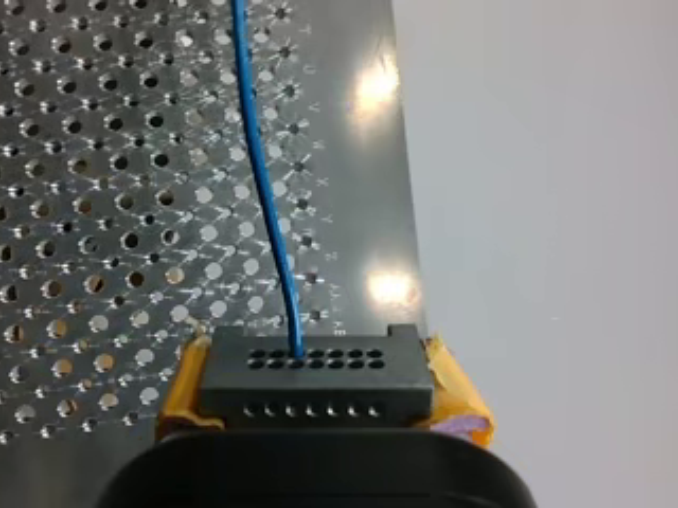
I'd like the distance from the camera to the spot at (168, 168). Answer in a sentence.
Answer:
The distance between the lens and the spot at (168, 168) is 32.4 cm.
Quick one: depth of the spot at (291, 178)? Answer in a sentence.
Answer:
In camera coordinates, the spot at (291, 178) has a depth of 33.8 cm.
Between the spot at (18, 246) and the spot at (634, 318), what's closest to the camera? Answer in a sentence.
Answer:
Of the spot at (634, 318) and the spot at (18, 246), the one nearer the lens is the spot at (18, 246).
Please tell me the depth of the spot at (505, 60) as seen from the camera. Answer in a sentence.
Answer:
Measured from the camera, the spot at (505, 60) is 37.7 cm away.
